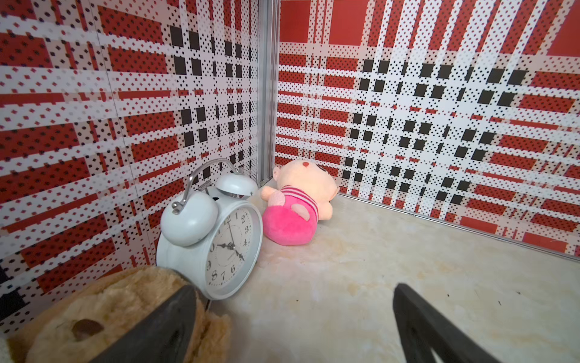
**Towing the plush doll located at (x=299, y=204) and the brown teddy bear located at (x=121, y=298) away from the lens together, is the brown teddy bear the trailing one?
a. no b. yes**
b. yes

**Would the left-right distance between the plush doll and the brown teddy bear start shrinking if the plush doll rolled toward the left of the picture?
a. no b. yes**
b. yes

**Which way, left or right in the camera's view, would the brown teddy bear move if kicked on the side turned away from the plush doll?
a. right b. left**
a. right

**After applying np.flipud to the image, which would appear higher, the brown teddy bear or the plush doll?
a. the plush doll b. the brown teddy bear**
b. the brown teddy bear

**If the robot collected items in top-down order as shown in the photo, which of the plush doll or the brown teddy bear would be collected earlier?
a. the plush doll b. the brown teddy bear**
a. the plush doll

